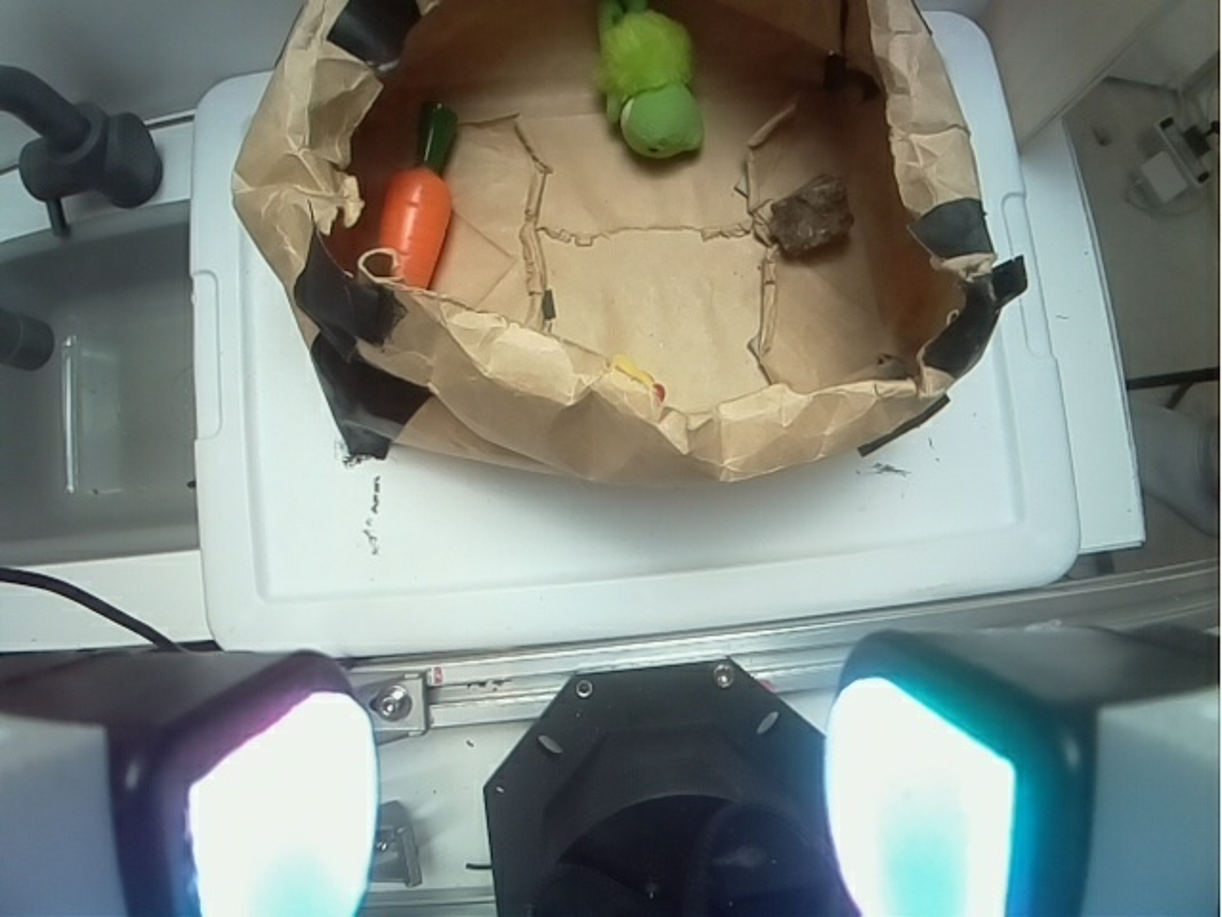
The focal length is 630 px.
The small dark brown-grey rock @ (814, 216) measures 0.036 metres across.
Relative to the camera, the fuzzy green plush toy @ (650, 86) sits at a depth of 0.272 metres.
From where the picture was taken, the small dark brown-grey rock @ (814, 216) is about 0.276 metres away.
